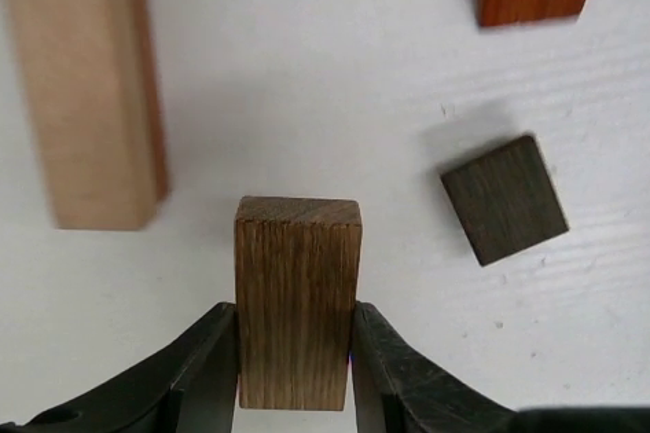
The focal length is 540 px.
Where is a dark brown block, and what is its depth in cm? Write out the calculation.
Pixel: (500, 194)
Endpoints: (461, 220), (550, 181)
Size in the image = sqrt((550 - 461)**2 + (220 - 181)**2) = 97 px
Real size ~ 2.9 cm
Depth = focal length * real size / size in the image = 540 * 2.9 / 97 = 16.1 cm
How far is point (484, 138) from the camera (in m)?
0.174
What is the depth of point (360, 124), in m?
0.176
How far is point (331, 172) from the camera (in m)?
0.184
